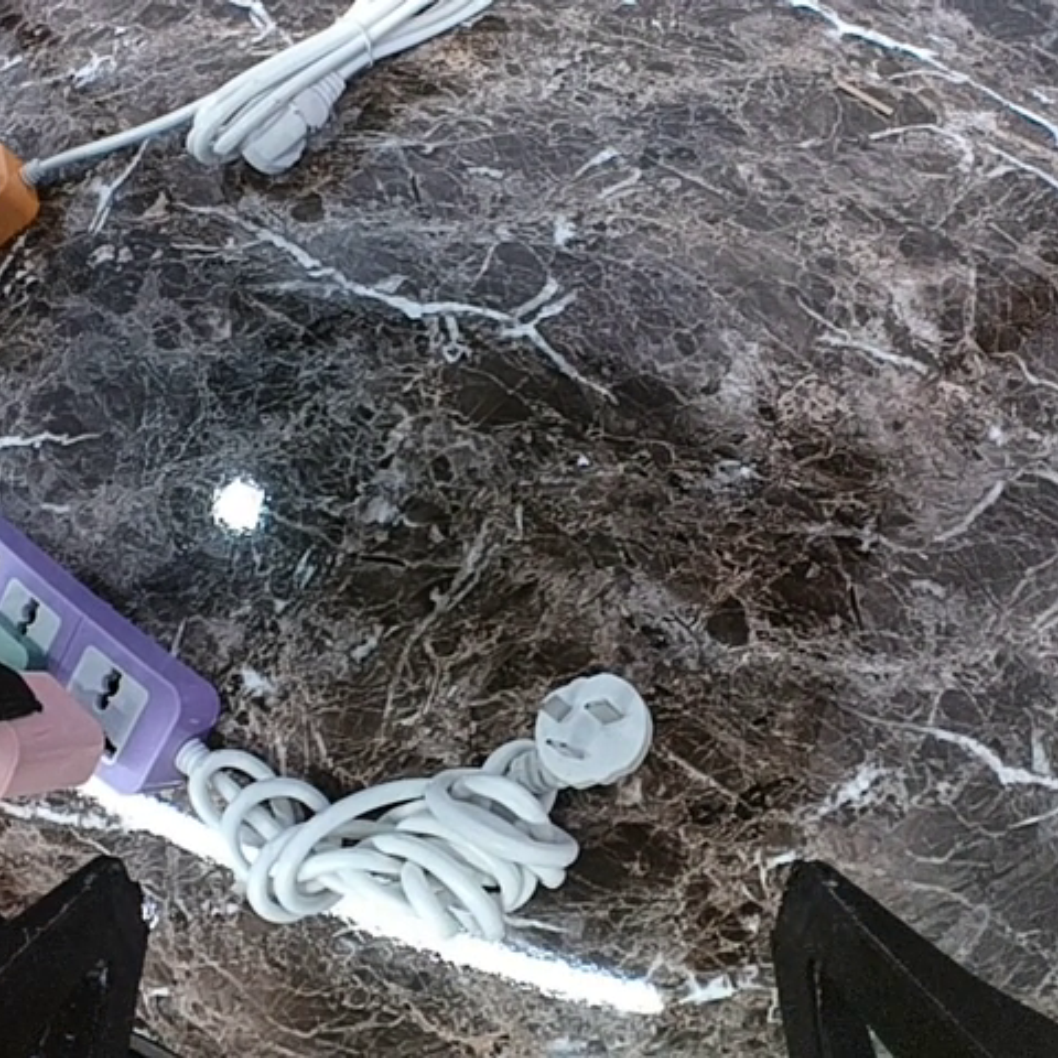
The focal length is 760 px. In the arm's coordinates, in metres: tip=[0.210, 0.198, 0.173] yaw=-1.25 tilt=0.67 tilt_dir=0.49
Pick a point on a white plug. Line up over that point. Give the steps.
White plug: at (596, 721)
Going straight down, the gripper lands at: (520, 796)
Gap right in the image ≈ 0.023 m
Gap up in the image ≈ 0.022 m
Image right, in the arm's axes = (cos(yaw), sin(yaw)) = (cos(-1.25), sin(-1.25)) = (0.315, -0.949)
Image up, in the arm's axes = (-sin(yaw), cos(yaw)) = (0.949, 0.315)
Move = gap right * image right + gap up * image up = 0.023 * (0.315, -0.949) + 0.022 * (0.949, 0.315) = (0.028, -0.015) m
New position = tip + move = (0.210, 0.198) + (0.028, -0.015) = (0.238, 0.183) m
Length of the move = sqrt(0.028^2 + (-0.015)^2) = 0.032 m
Already lined up (within 0.02 m)? 0.032 >= 0.02, so no
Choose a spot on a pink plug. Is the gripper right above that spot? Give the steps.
Pink plug: at (47, 750)
Going straight down, the gripper lands at: (520, 796)
Gap right in the image ≈ -0.141 m
Gap up in the image ≈ 0.009 m
Image right, in the arm's axes = (cos(yaw), sin(yaw)) = (cos(-1.25), sin(-1.25)) = (0.315, -0.949)
Image up, in the arm's axes = (-sin(yaw), cos(yaw)) = (0.949, 0.315)
Move = gap right * image right + gap up * image up = -0.141 * (0.315, -0.949) + 0.009 * (0.949, 0.315) = (-0.036, 0.137) m
New position = tip + move = (0.210, 0.198) + (-0.036, 0.137) = (0.174, 0.335) m
Length of the move = sqrt((-0.036)^2 + 0.137^2) = 0.142 m
Lined up (within 0.02 m)? 0.142 >= 0.02, so no
